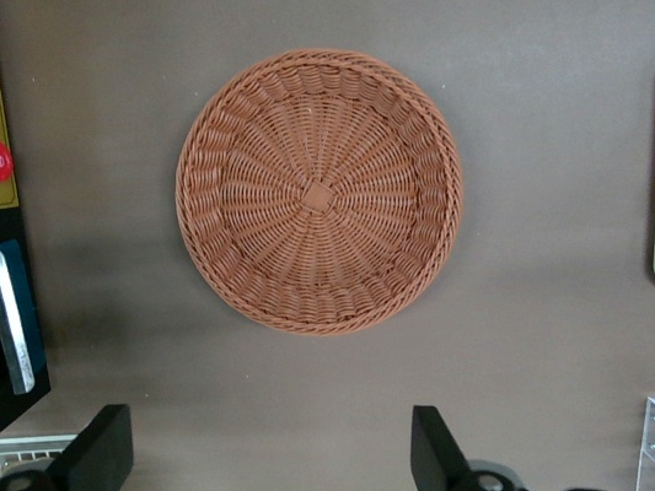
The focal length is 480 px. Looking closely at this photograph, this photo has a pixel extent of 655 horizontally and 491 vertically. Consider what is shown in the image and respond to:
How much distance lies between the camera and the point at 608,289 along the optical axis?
56.8 centimetres

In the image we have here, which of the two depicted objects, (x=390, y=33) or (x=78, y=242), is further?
(x=78, y=242)

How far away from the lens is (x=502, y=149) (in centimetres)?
53.3

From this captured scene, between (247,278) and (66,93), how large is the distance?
28.6 centimetres

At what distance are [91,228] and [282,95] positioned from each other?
275mm

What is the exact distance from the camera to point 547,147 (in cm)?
53.3

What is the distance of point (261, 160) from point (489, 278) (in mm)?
298

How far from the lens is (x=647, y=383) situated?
1.953ft

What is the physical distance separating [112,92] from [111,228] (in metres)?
0.154

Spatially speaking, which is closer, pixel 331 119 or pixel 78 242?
pixel 331 119

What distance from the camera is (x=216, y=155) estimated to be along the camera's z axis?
51.1cm

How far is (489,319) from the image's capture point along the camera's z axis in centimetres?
57.7

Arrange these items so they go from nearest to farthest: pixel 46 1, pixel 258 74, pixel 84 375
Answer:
pixel 258 74 < pixel 46 1 < pixel 84 375

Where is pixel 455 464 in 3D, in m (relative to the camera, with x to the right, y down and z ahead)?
(0.031, 0.053, 0.114)

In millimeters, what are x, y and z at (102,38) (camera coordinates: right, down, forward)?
(-243, -223, 510)

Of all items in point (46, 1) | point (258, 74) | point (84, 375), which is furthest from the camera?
point (84, 375)

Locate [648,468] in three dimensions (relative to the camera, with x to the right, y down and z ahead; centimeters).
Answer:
(41.5, 28.9, 62.0)

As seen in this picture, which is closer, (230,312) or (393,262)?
(393,262)

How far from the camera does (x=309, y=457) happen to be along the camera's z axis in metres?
0.622

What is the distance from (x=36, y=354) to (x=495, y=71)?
1.932ft

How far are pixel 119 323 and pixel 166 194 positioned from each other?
0.176 meters

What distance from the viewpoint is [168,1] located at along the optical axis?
19.76 inches

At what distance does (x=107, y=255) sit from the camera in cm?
56.2
